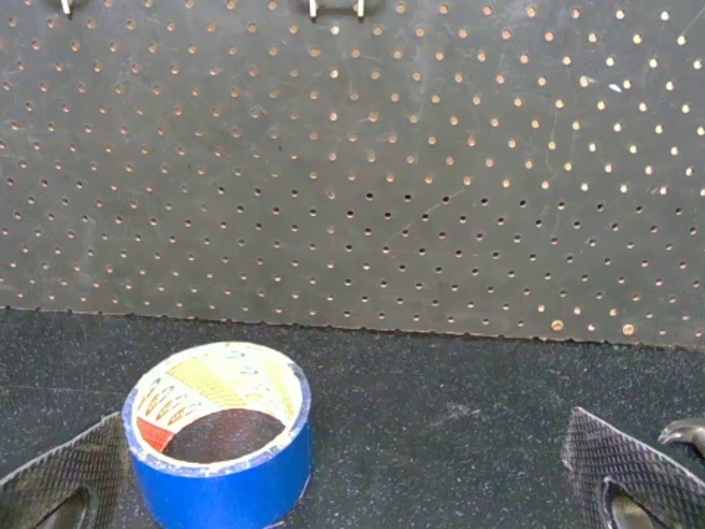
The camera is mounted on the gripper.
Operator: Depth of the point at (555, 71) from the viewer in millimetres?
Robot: 289 millimeters
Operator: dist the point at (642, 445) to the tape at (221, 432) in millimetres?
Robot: 248 millimeters
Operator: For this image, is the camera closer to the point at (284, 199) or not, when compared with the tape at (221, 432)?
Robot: nope
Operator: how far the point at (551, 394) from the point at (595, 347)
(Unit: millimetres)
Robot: 67 millimeters
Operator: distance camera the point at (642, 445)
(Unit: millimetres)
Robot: 78 millimeters
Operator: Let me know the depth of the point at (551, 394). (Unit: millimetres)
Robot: 312 millimeters
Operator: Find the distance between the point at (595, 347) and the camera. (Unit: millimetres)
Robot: 352 millimeters
